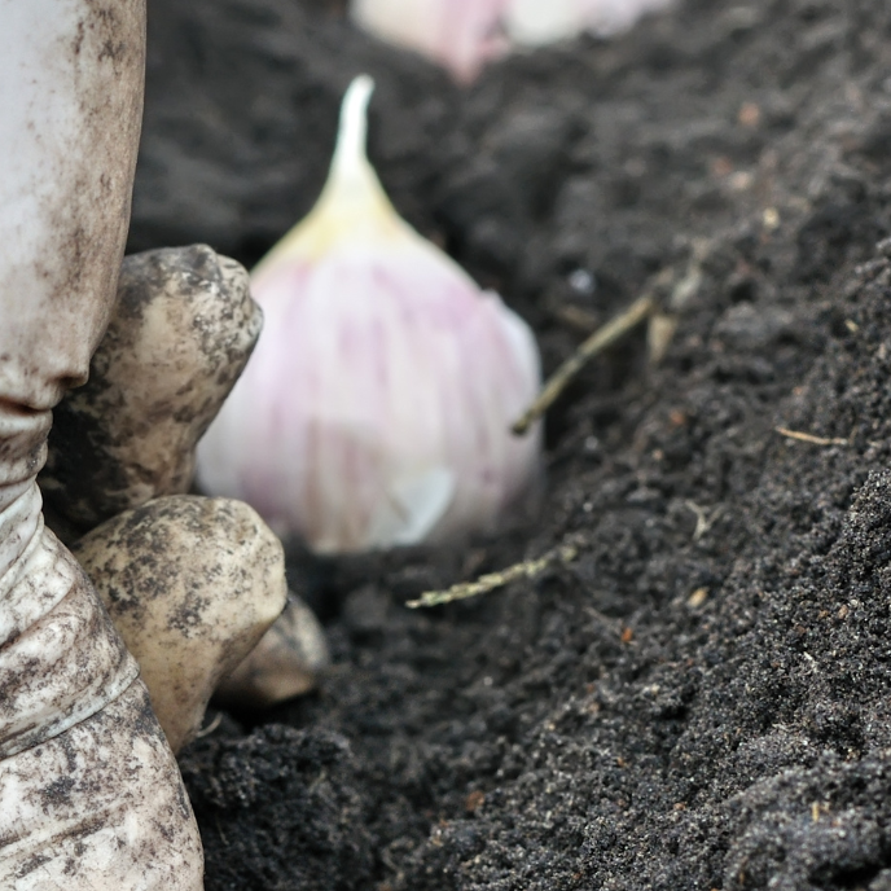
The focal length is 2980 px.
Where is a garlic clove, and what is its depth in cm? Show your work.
Position in the image: (373, 378)
Endpoints: (350, 87), (389, 545)
Apparent size = sqrt((389 - 350)**2 + (545 - 87)**2) = 460 px
Actual size ~ 4.2 cm
Distance = focal length * actual size / apparent size = 2980 * 4.2 / 460 = 27.2 cm
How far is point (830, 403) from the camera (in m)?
0.24
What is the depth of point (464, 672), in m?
0.26
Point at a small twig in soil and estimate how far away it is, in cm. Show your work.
Position in the image: (492, 580)
Endpoints: (407, 608), (578, 551)
Apparent size = sqrt((578 - 407)**2 + (608 - 551)**2) = 180 px
Actual size ~ 1.5 cm
Distance = focal length * actual size / apparent size = 2980 * 1.5 / 180 = 24.8 cm
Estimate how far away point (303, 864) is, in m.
0.23
